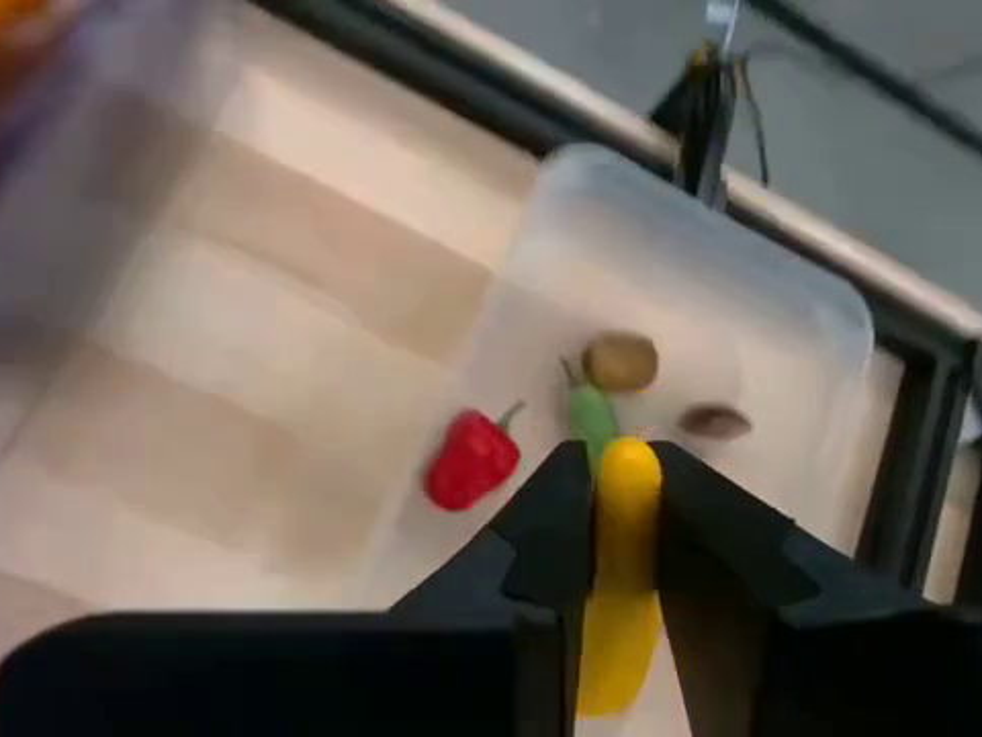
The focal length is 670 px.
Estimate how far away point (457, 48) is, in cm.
26.0
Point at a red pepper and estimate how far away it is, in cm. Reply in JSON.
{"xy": [473, 467], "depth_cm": 22.6}
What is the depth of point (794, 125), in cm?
147.1
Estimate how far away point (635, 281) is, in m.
0.277
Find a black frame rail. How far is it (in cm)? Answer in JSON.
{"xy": [444, 70], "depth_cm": 25.8}
